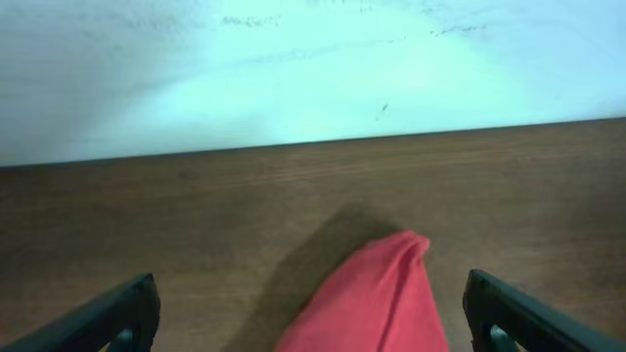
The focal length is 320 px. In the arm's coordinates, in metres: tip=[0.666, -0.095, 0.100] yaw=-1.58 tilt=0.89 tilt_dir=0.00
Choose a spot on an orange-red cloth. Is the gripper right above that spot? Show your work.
Orange-red cloth: at (370, 312)
Going straight down, the gripper lands at: (313, 304)
Offset right in the picture ≈ 0.031 m
Offset up in the picture ≈ -0.005 m
Picture right, in the arm's axes = (cos(yaw), sin(yaw)) = (cos(-1.58), sin(-1.58)) = (-0.009, -1.000)
Picture up, in the arm's axes = (-sin(yaw), cos(yaw)) = (1.000, -0.009)
Move = offset right * picture right + offset up * picture up = 0.031 * (-0.009, -1.000) + (-0.005) * (1.000, -0.009) = (-0.005, -0.031) m
New position = tip + move = (0.666, -0.095) + (-0.005, -0.031) = (0.661, -0.126) m
Distance to move = sqrt((-0.005)^2 + (-0.031)^2) = 0.031 m
Lined up (within 0.02 m)? 0.031 >= 0.02, so no
